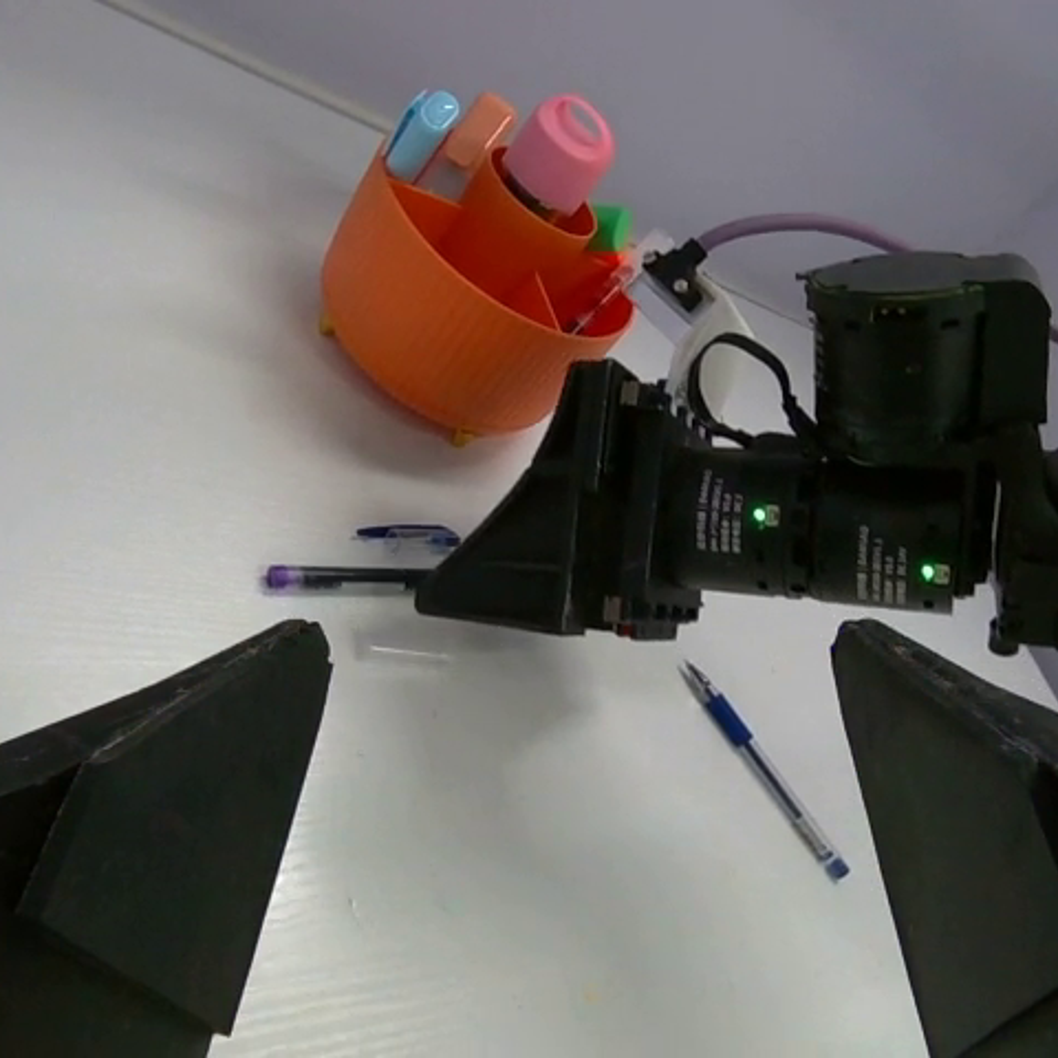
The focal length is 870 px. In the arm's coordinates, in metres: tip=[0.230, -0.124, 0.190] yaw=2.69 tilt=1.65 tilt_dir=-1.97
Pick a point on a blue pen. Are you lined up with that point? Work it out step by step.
Blue pen: pixel (706, 693)
Spot straight below the gripper: (229, 954)
Error right in the image ≈ 0.201 m
Error up in the image ≈ 0.173 m
Image right, in the arm's axes = (cos(yaw), sin(yaw)) = (cos(2.69), sin(2.69)) = (-0.900, 0.436)
Image up, in the arm's axes = (-sin(yaw), cos(yaw)) = (-0.436, -0.900)
Move = error right × image right + error up × image up = 0.201 × (-0.900, 0.436) + 0.173 × (-0.436, -0.900) = (-0.256, -0.068) m
Target = tip + move = (0.230, -0.124) + (-0.256, -0.068) = (-0.026, -0.192) m
Distance to move = √((-0.256)² + (-0.068)²) = 0.265 m
Lined up (within 0.02 m)? 0.265 ≥ 0.02, so no
